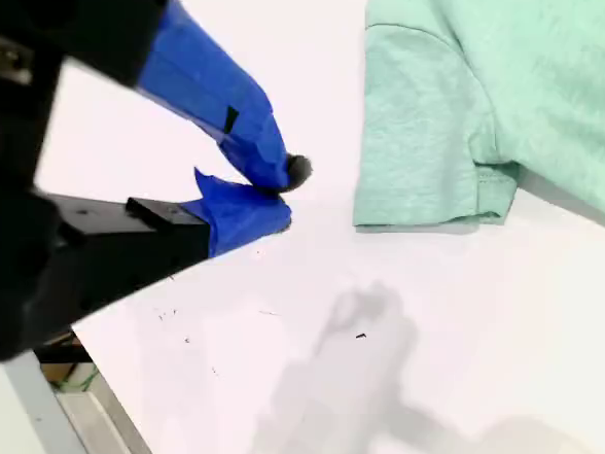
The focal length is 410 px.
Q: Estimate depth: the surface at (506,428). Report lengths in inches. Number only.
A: 5.4
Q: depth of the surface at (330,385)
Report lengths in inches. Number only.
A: 6.9
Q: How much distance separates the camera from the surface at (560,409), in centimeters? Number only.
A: 12.9
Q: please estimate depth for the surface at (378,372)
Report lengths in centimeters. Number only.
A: 16.5
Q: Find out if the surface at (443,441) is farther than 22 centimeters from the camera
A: no
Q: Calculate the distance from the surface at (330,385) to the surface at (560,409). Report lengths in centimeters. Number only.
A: 8.6
